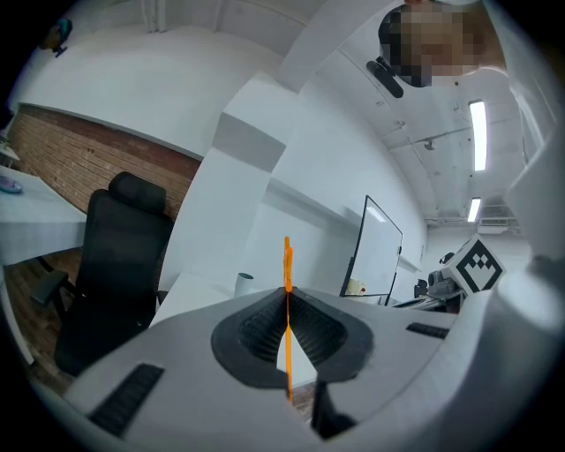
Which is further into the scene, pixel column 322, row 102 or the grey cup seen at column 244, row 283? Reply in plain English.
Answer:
Looking at pixel column 322, row 102 and the grey cup seen at column 244, row 283, the one further back is pixel column 322, row 102.
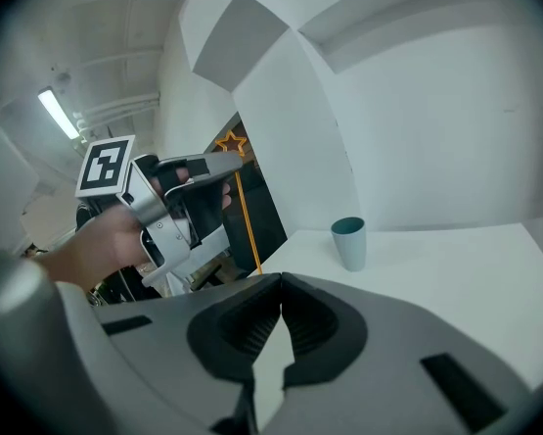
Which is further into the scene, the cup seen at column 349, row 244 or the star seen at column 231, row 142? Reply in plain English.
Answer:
Looking at the cup seen at column 349, row 244 and the star seen at column 231, row 142, the one further back is the cup.
